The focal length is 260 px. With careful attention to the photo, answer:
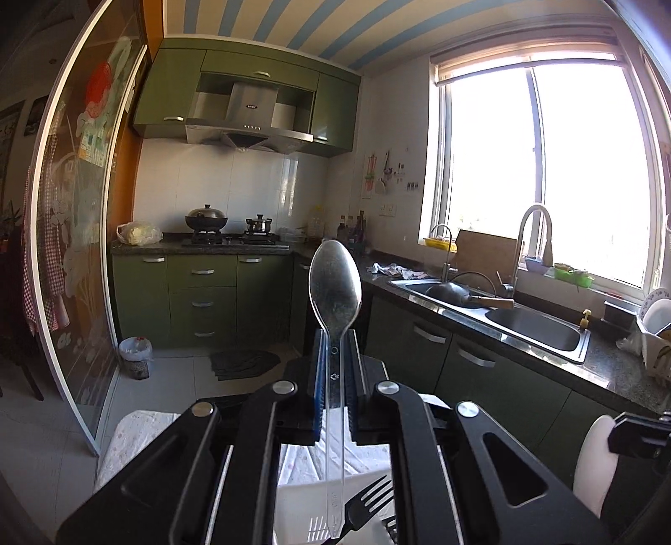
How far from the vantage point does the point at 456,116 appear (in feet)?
4.342

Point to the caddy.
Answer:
(302,507)

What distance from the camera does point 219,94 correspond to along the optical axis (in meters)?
1.648

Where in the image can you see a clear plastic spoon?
(334, 289)

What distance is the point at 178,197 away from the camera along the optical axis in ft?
5.764

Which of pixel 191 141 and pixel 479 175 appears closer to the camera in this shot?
pixel 479 175

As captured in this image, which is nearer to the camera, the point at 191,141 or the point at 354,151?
the point at 191,141

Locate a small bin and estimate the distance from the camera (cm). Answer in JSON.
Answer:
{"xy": [135, 356], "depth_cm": 117.5}

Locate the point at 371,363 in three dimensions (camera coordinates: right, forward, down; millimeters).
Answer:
(14, 94, 34)

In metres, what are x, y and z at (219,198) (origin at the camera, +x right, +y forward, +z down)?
(-0.947, 1.930, -0.629)

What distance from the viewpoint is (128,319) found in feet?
4.277

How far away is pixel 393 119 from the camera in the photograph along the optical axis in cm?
164.5

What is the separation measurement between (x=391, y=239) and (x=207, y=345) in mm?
1505

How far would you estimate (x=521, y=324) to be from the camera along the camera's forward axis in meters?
0.821

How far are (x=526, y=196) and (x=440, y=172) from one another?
61.8 centimetres

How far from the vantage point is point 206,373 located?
1.463 meters

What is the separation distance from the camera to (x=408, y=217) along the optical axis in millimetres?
1609

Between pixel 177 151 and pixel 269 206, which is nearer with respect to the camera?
pixel 177 151

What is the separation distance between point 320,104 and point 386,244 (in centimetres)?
125.1

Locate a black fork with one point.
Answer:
(367, 501)

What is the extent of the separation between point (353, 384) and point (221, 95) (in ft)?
8.021
